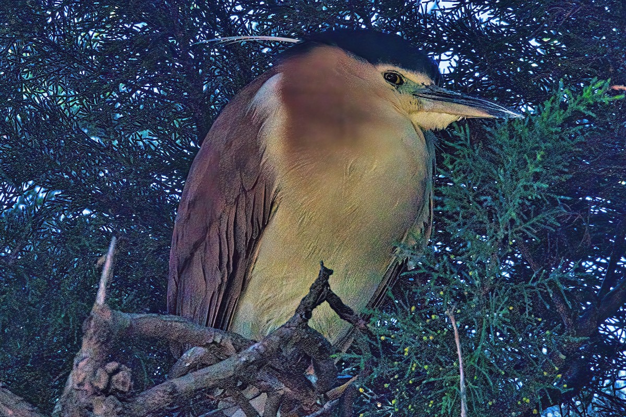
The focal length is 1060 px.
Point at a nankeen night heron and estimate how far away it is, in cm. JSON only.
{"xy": [312, 182], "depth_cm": 70.8}
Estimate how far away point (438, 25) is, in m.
0.76
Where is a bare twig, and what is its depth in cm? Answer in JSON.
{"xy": [106, 273], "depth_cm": 58.4}
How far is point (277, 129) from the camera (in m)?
0.73
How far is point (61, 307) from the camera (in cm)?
72.5
